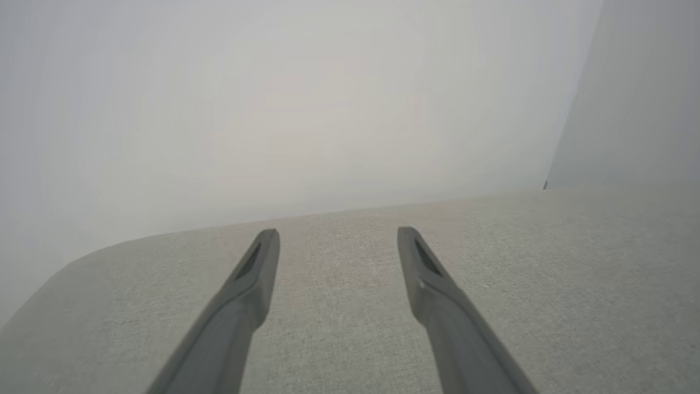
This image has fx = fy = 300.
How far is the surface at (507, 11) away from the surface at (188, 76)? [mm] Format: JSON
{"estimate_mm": 546}

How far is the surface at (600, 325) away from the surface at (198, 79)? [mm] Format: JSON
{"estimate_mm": 571}

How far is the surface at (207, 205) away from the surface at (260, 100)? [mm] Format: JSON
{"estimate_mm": 217}

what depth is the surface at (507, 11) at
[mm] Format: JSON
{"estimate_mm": 525}

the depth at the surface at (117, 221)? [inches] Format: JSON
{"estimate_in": 20.7}

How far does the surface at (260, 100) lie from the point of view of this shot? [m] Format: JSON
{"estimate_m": 0.498}

